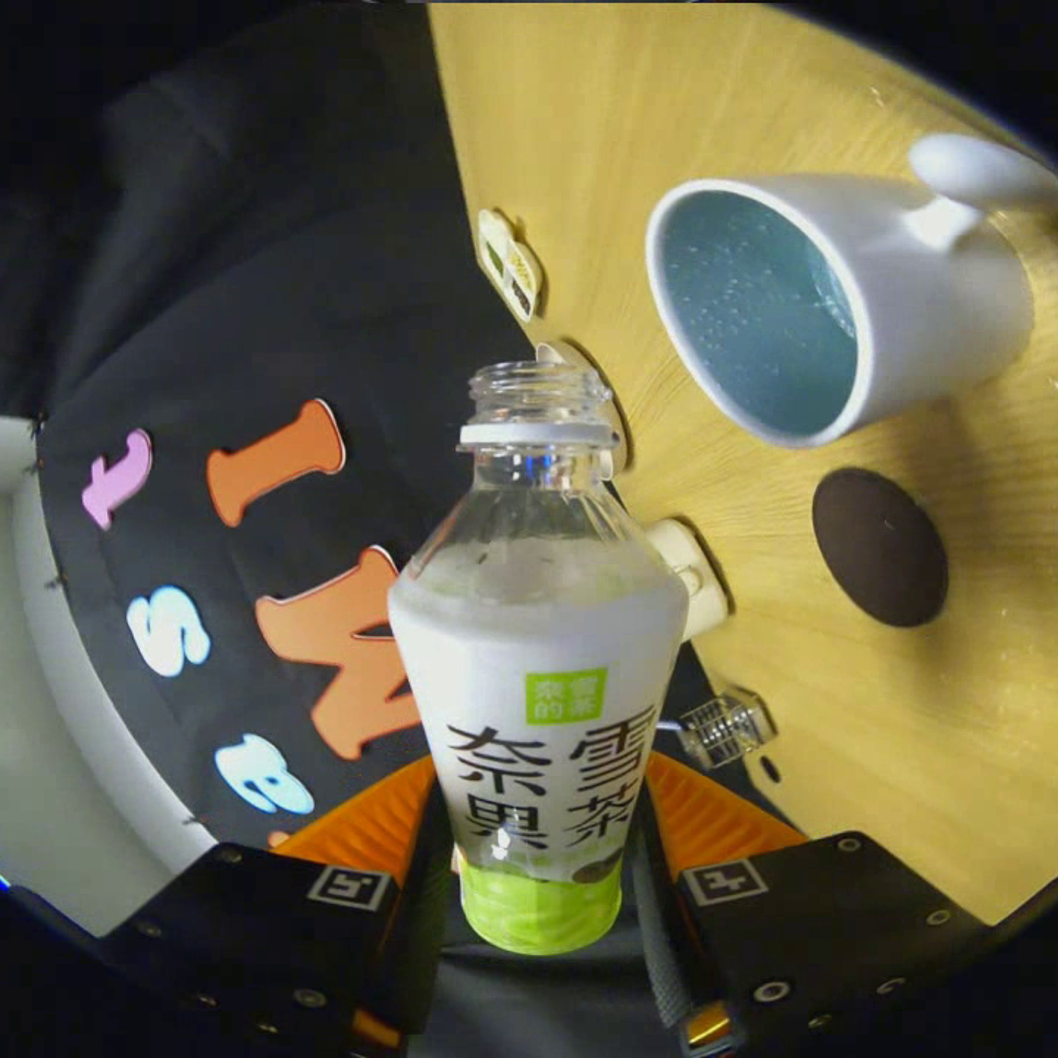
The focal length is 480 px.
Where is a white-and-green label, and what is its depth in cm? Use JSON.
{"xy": [540, 691], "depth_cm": 7.6}
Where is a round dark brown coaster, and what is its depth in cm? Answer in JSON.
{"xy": [879, 547], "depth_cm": 18.1}
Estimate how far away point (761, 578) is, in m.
0.334
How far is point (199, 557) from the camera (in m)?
0.729
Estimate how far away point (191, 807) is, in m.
0.768
